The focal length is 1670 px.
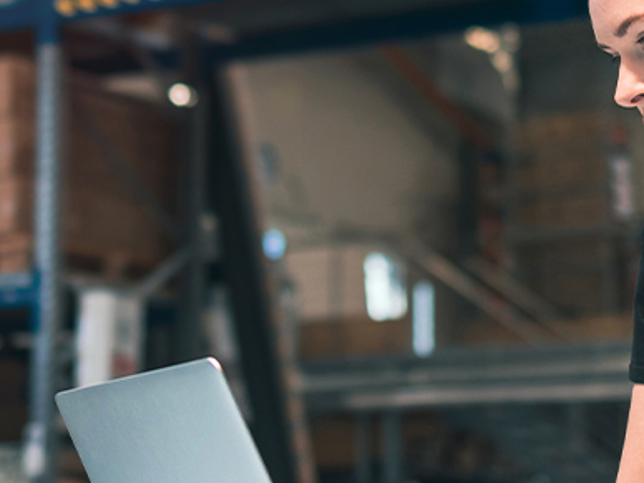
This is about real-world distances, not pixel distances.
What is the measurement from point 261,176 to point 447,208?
8.43 metres

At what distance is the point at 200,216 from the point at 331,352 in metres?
5.21

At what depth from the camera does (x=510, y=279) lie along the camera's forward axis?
1513 centimetres

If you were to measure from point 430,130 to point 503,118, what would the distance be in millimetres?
1002

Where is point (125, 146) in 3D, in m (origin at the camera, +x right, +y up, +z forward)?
(-0.81, 0.39, 6.88)

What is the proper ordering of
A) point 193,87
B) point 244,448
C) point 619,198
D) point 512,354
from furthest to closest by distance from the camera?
point 619,198
point 512,354
point 193,87
point 244,448

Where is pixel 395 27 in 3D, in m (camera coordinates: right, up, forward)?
(0.31, 0.89, 6.92)

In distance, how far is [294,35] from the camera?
7131mm

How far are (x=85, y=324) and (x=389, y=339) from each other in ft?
21.8

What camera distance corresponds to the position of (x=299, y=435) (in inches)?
273

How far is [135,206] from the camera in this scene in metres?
6.87

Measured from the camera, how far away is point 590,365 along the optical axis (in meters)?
9.13

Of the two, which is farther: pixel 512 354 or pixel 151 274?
pixel 512 354

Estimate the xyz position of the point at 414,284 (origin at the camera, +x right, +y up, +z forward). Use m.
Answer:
(0.77, -0.36, 14.07)

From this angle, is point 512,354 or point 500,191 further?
point 500,191

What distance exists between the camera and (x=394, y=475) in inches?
410

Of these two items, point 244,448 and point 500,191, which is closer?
point 244,448

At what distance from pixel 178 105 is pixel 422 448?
5.30 metres

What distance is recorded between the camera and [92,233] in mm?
6572

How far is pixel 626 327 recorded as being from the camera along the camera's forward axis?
43.4ft

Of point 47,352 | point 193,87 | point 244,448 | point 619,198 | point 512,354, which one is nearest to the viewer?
point 244,448

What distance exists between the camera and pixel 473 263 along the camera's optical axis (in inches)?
592

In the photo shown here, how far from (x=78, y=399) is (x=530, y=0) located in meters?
4.96
